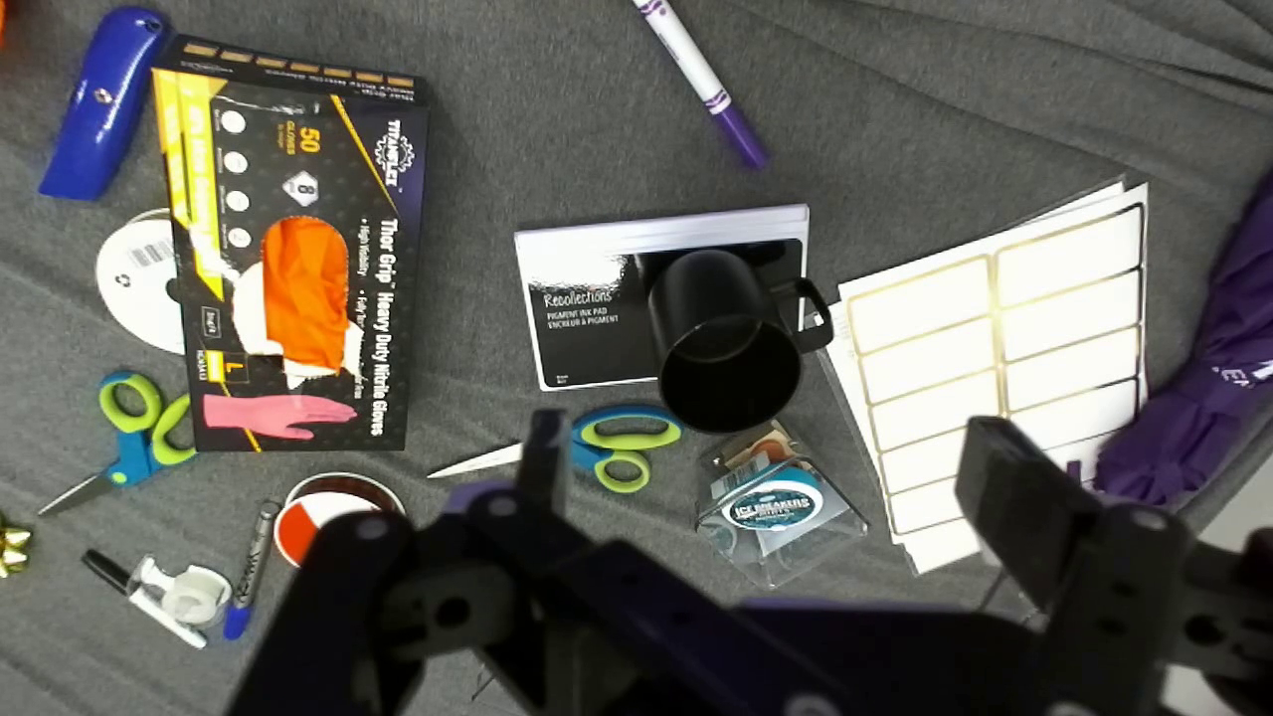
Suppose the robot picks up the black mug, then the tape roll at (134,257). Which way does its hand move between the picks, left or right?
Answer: Left
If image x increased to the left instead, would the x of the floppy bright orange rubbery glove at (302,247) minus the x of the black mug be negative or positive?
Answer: Positive
